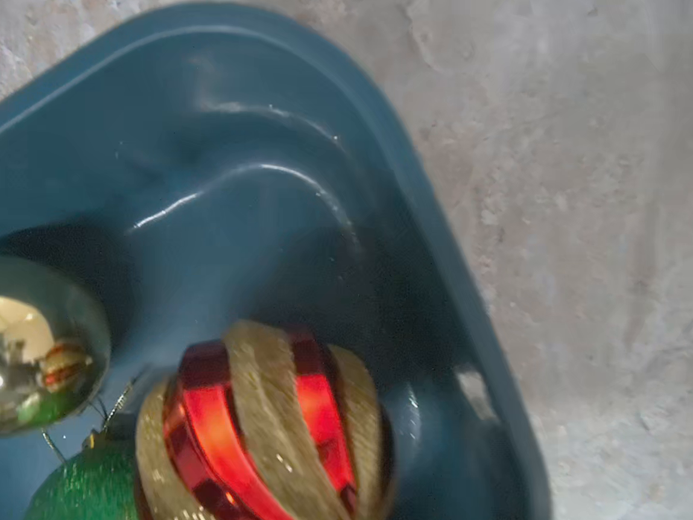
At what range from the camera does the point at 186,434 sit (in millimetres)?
91

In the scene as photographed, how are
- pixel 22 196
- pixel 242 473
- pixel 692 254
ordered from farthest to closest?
pixel 692 254, pixel 22 196, pixel 242 473

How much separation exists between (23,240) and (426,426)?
0.164m

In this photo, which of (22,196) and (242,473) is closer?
(242,473)

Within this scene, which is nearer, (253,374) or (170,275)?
(253,374)

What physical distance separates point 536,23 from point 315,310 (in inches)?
4.71

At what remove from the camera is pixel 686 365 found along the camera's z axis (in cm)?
15.6

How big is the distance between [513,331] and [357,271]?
62 millimetres

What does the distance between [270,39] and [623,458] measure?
179 millimetres

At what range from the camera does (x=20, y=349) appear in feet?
0.364

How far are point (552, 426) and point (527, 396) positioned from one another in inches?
0.57

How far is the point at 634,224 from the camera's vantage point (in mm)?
156

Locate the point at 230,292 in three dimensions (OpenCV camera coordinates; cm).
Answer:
(-4.7, 1.3, 15.7)

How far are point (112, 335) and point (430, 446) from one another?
13.8cm

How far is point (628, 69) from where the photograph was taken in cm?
15.6

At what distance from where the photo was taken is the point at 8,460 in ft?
0.518

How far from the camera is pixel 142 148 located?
134mm

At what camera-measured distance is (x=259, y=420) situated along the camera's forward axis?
0.092 m

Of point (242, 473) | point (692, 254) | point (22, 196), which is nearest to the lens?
point (242, 473)

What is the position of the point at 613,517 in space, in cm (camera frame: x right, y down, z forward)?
(10.2, 9.3, 15.7)

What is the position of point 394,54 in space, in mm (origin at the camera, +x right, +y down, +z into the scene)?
(16, -67, 159)

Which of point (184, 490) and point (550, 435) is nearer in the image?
point (184, 490)

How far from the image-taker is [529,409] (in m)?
0.159
